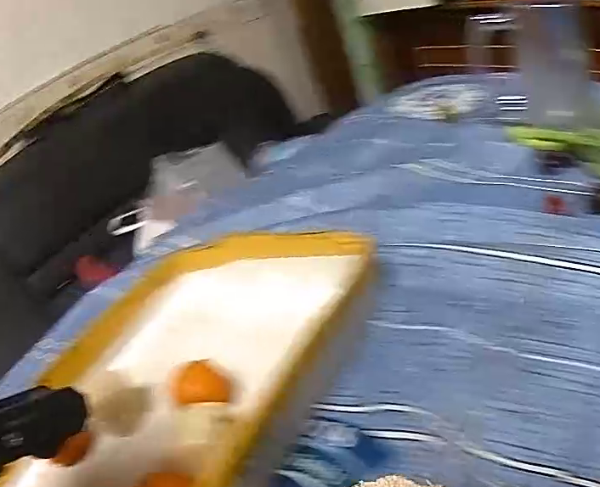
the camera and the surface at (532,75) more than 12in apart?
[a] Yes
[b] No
a

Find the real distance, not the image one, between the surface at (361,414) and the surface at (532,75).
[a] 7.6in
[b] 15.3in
b

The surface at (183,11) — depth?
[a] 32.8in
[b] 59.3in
b

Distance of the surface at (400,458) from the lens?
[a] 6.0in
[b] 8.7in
b

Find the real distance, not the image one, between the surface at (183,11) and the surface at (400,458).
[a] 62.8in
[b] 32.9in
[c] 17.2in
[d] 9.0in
a

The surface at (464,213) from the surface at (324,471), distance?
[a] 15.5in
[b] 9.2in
b

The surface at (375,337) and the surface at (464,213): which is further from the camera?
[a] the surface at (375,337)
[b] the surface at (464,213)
b

